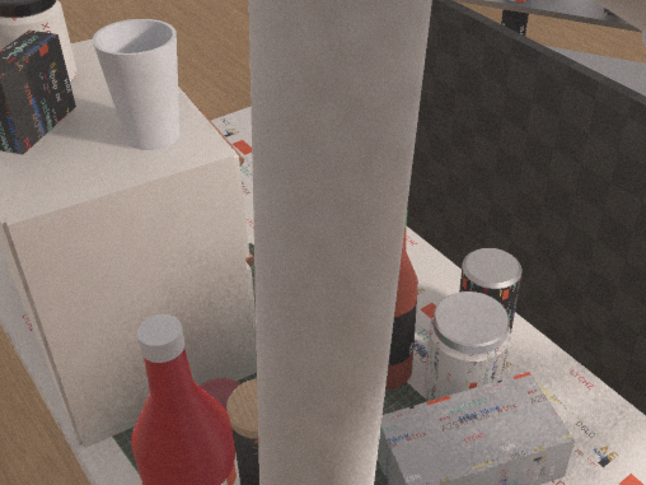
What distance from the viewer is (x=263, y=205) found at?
1.163 ft

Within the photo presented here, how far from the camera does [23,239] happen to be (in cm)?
67.8

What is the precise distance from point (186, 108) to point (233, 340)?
0.253 meters

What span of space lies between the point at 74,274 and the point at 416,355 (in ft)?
1.327

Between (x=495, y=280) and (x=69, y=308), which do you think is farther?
(x=495, y=280)

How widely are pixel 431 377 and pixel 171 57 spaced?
0.420m

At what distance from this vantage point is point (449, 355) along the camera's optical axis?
2.636 ft

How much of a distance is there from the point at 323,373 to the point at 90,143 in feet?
1.456

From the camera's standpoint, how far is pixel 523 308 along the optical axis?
1.426 meters

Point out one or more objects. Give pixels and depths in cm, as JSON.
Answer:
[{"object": "cup", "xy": [141, 79], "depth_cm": 68.9}, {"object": "bottle", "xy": [186, 465], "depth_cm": 60.8}, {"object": "box", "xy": [23, 91], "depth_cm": 72.4}, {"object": "jar", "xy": [466, 344], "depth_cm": 78.9}]

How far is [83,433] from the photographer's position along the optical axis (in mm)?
842

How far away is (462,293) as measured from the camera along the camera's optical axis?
33.16 inches

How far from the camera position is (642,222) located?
3.635 ft

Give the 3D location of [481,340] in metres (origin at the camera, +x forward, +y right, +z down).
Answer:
(0.790, 0.158, 0.098)

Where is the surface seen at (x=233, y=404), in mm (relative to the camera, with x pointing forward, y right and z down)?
(753, -82, 149)

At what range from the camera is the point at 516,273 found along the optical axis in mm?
860
